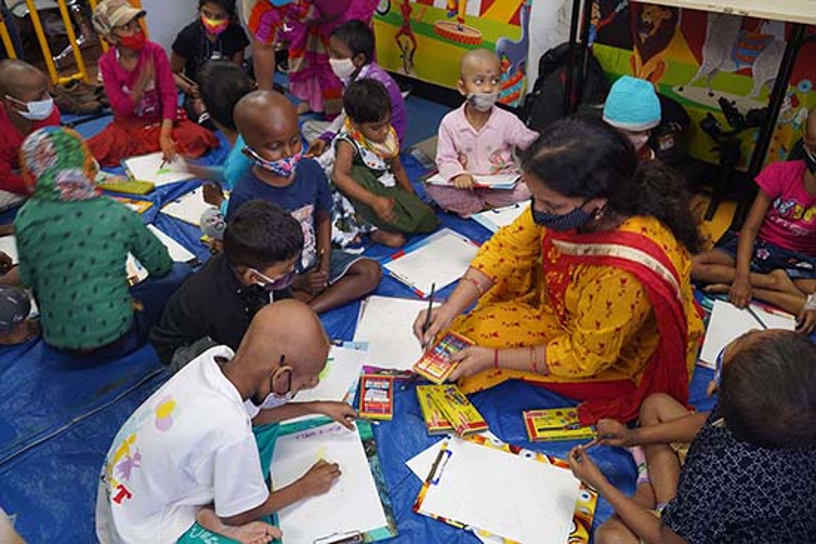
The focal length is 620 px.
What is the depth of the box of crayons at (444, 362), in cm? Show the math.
Opposite edges: (457, 333), (425, 379)
Actual span ≈ 17.0 cm
Span in the image = √((457 − 425)² + (379 − 333)²) = 56 px
Distance from the camera = focal length × actual span ÷ span in the image = 620 × 17.0 ÷ 56 = 188.2 cm
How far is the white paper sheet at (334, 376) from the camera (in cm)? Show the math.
Opposite edges: (294, 400), (365, 345)
Actual span ≈ 30.3 cm
Span in the image = √((365 − 294)² + (400 − 345)²) = 90 px
Distance from the camera = focal length × actual span ÷ span in the image = 620 × 30.3 ÷ 90 = 208.7 cm
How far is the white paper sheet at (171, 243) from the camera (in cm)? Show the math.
Opposite edges: (147, 225), (193, 259)
Actual span ≈ 25.6 cm
Span in the image = √((193 − 147)² + (259 − 225)²) = 57 px
Distance from the camera = focal length × actual span ÷ span in the image = 620 × 25.6 ÷ 57 = 278.5 cm
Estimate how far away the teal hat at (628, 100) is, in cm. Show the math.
Opposite edges: (603, 108), (661, 108)
Actual span ≈ 23.7 cm
Span in the image = 661 − 603 = 58 px
Distance from the camera = focal length × actual span ÷ span in the image = 620 × 23.7 ÷ 58 = 253.3 cm
